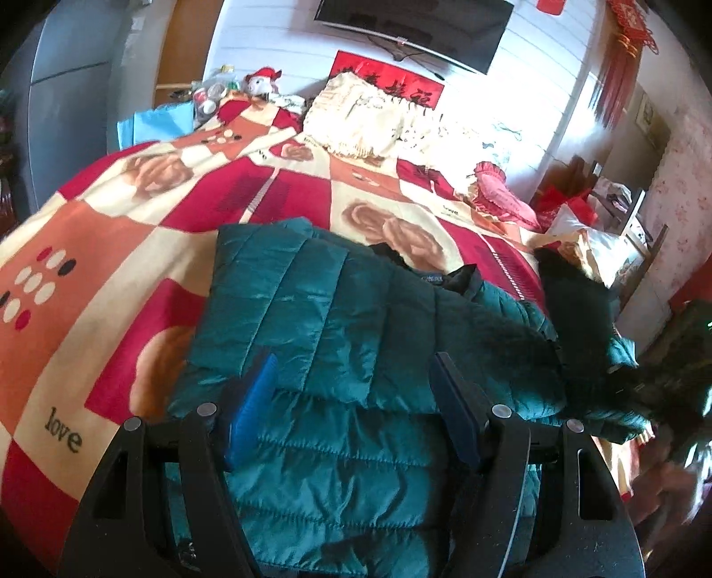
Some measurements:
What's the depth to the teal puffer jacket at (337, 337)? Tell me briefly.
Its depth is about 20.7 centimetres.

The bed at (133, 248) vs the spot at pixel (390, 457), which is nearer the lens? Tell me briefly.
The spot at pixel (390, 457) is nearer.

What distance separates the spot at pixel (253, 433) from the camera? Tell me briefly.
Close to 7.8 centimetres.

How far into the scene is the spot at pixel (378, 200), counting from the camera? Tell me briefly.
Roughly 57.1 centimetres from the viewpoint.

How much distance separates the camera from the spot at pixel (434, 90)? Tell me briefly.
It's roughly 91.5 centimetres from the lens.

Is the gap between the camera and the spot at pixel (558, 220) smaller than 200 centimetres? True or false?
true

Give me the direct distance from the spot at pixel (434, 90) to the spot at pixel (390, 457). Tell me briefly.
They're about 128.3 centimetres apart.

